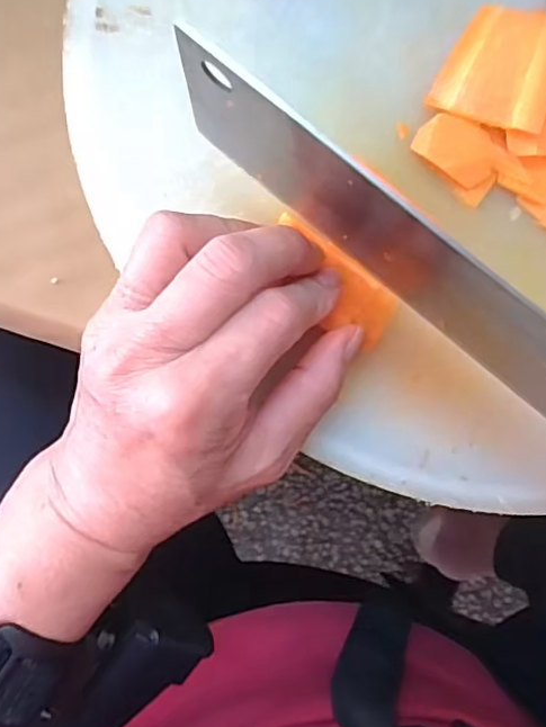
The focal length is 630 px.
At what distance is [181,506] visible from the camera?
0.668ft

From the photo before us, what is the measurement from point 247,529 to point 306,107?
776 millimetres

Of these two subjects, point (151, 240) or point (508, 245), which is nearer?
point (151, 240)

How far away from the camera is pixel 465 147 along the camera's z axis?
0.239 metres

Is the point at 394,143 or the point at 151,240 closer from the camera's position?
the point at 151,240

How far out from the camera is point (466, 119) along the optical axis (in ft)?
0.785

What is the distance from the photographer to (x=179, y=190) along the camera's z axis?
0.235 m

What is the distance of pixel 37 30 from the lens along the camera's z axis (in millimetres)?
244

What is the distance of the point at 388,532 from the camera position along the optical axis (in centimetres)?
95.5

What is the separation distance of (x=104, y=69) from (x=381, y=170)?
0.373 ft

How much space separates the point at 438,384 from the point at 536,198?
8.3 cm

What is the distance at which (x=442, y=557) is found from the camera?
0.742 meters

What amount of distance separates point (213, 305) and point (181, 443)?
41 mm

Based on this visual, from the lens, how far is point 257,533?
0.941m

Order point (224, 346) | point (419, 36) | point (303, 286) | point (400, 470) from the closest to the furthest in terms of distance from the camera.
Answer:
point (224, 346), point (303, 286), point (400, 470), point (419, 36)

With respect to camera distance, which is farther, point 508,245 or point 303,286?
point 508,245

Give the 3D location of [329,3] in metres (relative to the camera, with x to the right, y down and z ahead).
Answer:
(0.023, -0.146, 0.250)

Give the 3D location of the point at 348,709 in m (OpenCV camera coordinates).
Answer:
(0.032, 0.148, 0.273)

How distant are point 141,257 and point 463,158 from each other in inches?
5.18

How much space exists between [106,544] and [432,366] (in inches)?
5.16

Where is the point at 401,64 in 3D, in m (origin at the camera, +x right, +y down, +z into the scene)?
(0.052, -0.121, 0.250)

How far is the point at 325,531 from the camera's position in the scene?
954 millimetres

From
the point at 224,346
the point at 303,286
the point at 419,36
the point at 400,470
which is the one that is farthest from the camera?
the point at 419,36
